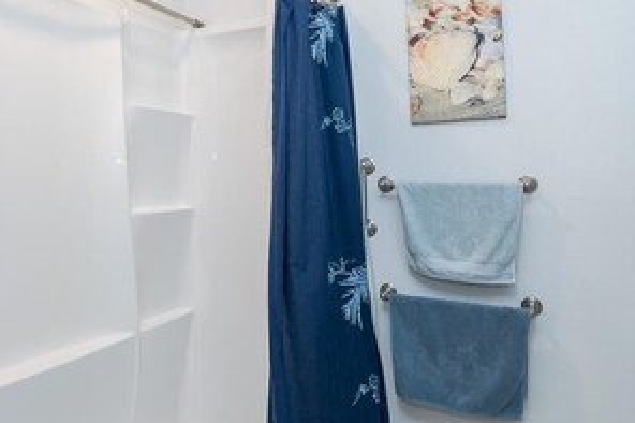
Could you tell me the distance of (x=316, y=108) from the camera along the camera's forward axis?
149 centimetres

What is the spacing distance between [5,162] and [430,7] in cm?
141

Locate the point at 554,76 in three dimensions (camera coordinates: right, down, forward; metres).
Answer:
(0.71, -0.41, 1.58)

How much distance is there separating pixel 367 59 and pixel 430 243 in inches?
26.9

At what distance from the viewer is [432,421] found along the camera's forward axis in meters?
1.76

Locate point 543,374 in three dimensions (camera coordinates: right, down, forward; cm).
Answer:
(70, 51, 162)

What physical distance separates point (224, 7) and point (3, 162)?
42.5 inches

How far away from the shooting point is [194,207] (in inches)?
83.7

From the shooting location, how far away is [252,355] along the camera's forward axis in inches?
80.2

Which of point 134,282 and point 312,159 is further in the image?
point 134,282

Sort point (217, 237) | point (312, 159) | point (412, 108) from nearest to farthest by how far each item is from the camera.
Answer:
point (312, 159)
point (412, 108)
point (217, 237)

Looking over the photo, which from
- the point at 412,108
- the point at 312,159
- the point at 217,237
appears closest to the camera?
the point at 312,159

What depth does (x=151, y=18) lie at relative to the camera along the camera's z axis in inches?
77.0

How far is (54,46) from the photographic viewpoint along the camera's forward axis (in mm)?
1551

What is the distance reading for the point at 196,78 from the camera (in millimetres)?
2087

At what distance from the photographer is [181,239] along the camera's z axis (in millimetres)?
2086

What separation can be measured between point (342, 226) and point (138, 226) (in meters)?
0.80

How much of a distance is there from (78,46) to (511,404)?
1783mm

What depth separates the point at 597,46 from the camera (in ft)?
5.05

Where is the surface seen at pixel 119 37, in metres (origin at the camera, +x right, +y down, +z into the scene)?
(-0.70, -0.61, 1.73)

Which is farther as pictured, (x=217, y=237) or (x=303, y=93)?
(x=217, y=237)

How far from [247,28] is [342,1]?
396 millimetres

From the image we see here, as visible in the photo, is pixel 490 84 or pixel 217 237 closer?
pixel 490 84
